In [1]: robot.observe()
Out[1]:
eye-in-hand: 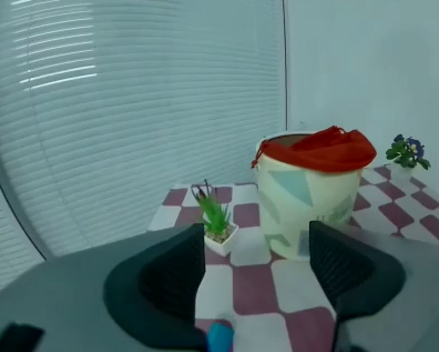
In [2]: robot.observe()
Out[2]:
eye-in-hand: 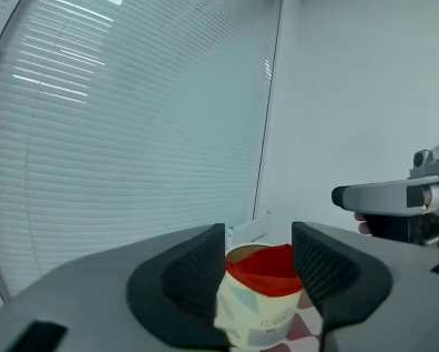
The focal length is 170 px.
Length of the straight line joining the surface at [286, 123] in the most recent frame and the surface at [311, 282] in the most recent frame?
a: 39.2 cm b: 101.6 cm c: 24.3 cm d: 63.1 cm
b
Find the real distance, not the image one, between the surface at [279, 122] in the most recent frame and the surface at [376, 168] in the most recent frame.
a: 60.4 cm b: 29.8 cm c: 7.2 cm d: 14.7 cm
a
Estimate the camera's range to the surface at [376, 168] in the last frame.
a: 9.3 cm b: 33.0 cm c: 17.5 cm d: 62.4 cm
d
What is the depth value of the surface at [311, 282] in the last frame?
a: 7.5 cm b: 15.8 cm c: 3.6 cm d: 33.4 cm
a
